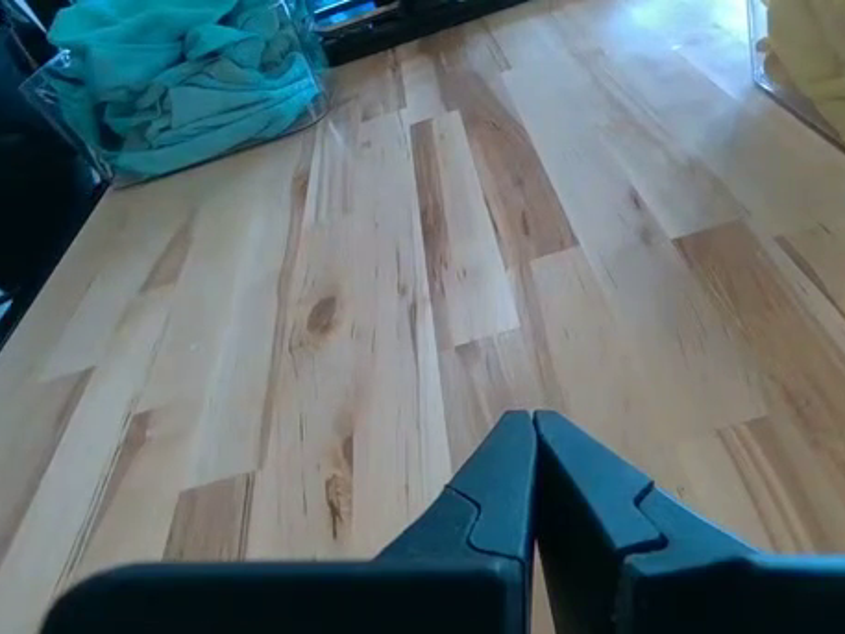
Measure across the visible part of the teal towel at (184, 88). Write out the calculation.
Actual size ≈ 22.6 cm
Edges: (56, 88), (320, 88)
Size in pixels = 320 - 56 = 264 px
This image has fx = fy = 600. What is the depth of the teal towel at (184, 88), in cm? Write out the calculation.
Distance from the camera = focal length × actual size / size in pixels = 600 × 22.6 / 264 = 51.4 cm
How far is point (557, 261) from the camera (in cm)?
32.9
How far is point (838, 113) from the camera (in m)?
0.328
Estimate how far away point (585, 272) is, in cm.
31.6
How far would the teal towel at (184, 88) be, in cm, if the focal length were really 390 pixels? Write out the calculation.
Distance from the camera = focal length × actual size / size in pixels = 390 × 22.6 / 264 = 33.4 cm
